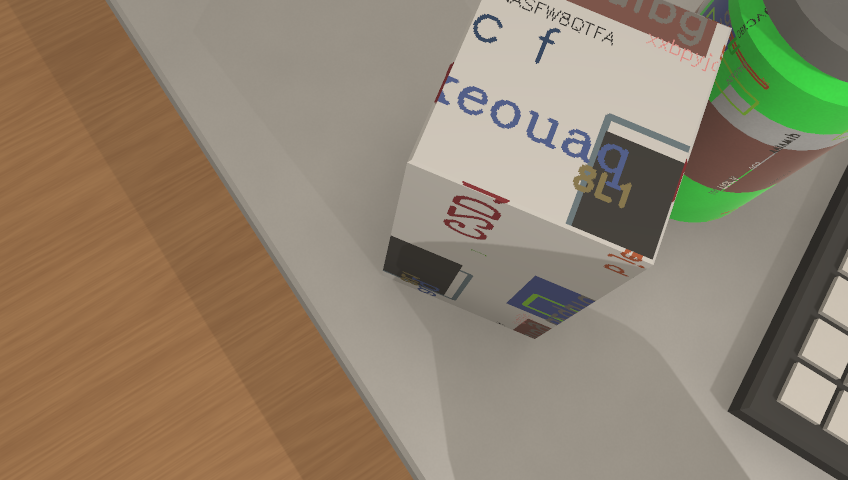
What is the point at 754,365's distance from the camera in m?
0.309

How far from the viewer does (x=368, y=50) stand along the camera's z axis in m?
0.334

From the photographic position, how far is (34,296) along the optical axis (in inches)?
41.82

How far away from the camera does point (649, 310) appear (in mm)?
317

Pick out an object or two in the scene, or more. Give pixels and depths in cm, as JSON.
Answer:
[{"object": "box", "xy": [552, 155], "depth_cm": 19.6}]

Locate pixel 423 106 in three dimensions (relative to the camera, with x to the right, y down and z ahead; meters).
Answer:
(0.000, -0.053, 0.330)

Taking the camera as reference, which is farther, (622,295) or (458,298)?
(622,295)

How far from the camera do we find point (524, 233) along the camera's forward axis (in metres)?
0.206

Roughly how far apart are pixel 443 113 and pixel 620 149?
0.142ft

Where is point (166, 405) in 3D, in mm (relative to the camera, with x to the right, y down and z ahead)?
(-324, 208, 1044)

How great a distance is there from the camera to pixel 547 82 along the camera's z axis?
20.1 centimetres

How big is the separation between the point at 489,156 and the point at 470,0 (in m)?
0.170

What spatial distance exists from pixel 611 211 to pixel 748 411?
0.144 m

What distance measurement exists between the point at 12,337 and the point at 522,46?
1.018 meters

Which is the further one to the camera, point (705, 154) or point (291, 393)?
point (291, 393)

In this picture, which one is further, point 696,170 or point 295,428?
point 295,428

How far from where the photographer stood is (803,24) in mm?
204

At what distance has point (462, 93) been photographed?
198 millimetres
